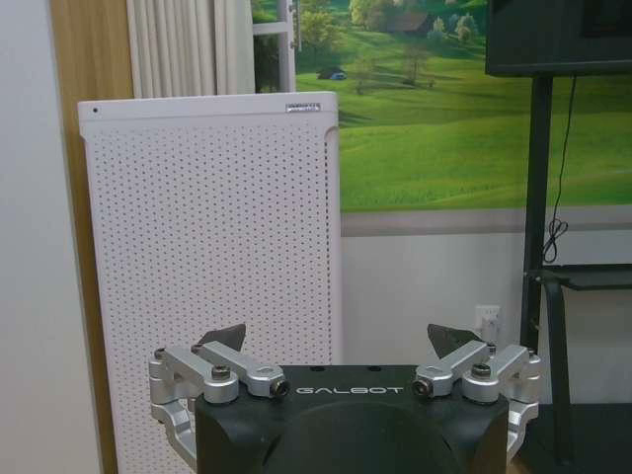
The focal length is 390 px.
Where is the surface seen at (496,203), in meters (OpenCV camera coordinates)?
(0.608, -0.137, 1.317)

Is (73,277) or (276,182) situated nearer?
(276,182)

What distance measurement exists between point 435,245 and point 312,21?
2.795 feet

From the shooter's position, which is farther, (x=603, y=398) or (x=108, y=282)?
(x=603, y=398)

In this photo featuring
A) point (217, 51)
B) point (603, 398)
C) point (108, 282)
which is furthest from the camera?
point (603, 398)

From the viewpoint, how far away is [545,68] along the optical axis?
3.313ft

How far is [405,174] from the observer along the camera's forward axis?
1319 mm

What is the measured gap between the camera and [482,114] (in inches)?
50.23

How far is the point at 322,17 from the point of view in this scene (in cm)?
126.0

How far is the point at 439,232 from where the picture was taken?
134.2cm

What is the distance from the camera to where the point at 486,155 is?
1295 millimetres

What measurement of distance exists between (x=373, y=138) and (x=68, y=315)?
1016 mm

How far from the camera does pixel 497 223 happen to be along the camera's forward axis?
4.355ft

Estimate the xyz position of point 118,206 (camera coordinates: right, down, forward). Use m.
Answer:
(-0.437, -0.082, 0.853)

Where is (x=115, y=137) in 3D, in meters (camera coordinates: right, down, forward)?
(-0.431, -0.228, 0.828)

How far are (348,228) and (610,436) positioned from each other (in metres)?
1.031

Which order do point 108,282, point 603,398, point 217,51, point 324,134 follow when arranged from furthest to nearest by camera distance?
point 603,398 → point 217,51 → point 108,282 → point 324,134

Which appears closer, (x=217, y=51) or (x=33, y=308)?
(x=33, y=308)

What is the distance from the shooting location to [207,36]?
1145mm

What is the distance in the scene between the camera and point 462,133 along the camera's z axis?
128.9cm

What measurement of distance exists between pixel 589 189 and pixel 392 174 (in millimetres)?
656

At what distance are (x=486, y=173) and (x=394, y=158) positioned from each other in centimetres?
31.2

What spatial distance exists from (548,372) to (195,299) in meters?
1.222
